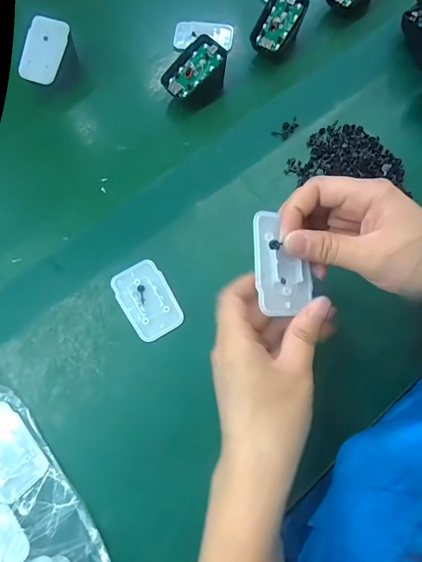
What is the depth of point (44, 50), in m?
0.380
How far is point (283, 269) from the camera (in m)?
0.223
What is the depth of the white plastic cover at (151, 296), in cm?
31.4
